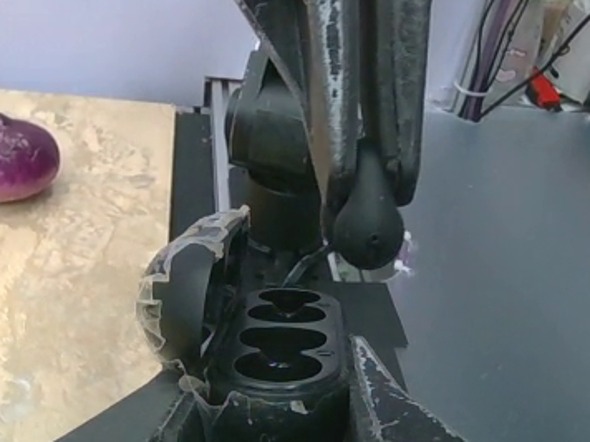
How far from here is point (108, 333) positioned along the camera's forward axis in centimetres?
41.6

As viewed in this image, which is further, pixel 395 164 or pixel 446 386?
pixel 446 386

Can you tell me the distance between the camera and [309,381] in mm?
106

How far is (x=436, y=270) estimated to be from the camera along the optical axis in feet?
1.676

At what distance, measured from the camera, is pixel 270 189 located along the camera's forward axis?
450 millimetres

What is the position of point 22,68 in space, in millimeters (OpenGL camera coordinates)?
(-284, 158, -686)

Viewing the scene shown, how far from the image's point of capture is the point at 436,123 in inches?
28.77

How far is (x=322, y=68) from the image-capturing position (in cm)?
11.2

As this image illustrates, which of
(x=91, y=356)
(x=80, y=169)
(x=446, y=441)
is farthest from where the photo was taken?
(x=80, y=169)

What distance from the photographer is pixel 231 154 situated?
0.423 meters

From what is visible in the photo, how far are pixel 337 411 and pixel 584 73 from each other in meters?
0.824

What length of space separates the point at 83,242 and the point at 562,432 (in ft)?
1.173

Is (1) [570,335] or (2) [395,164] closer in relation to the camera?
(2) [395,164]

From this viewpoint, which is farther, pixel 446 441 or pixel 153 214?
pixel 153 214

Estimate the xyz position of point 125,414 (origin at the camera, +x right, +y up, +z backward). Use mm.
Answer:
(-25, -29, -95)

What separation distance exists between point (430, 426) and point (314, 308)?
0.050 m

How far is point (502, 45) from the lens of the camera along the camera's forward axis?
28.49 inches

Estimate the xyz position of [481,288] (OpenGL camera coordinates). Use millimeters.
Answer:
(146, -53, -499)

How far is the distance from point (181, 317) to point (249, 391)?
17mm

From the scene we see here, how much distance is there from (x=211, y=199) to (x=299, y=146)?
0.553 ft

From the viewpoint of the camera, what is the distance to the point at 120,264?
473mm

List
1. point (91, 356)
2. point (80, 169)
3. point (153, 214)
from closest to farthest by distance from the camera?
point (91, 356)
point (153, 214)
point (80, 169)

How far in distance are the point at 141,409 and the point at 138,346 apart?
0.329m
